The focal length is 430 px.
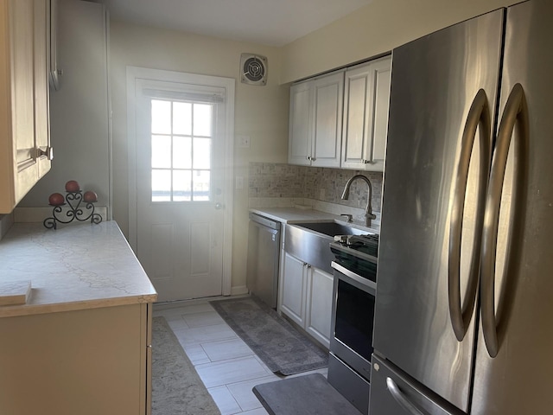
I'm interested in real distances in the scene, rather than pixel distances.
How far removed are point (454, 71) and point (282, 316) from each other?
2788mm

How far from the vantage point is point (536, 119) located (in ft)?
3.34

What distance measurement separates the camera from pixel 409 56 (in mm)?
1395

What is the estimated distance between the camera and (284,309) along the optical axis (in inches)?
139

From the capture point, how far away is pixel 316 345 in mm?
3148

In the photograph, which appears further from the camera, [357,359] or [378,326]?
[357,359]

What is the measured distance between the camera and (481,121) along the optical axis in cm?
113

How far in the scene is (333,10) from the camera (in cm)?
306

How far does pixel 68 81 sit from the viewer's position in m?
2.82

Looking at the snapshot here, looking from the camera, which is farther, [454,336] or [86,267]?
[86,267]

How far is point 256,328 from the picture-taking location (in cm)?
344

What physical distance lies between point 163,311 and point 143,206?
94cm

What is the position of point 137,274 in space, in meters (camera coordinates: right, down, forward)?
(-0.57, 0.28, 1.76)

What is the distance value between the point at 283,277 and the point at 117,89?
2072mm

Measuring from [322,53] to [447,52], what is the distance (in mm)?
2337

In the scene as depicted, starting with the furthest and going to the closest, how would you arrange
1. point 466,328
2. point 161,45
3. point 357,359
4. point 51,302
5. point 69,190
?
point 161,45, point 69,190, point 357,359, point 51,302, point 466,328

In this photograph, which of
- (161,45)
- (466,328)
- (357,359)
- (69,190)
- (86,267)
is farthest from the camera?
(161,45)

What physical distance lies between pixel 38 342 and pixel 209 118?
2.81m

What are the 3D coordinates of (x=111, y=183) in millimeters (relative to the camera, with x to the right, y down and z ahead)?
(-1170, -168, 3016)

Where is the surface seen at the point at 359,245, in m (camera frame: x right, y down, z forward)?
(0.46, 0.21, 2.37)

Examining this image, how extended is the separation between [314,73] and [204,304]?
2.28 meters

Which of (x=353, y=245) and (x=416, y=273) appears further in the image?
(x=353, y=245)

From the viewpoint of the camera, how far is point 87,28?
281 cm
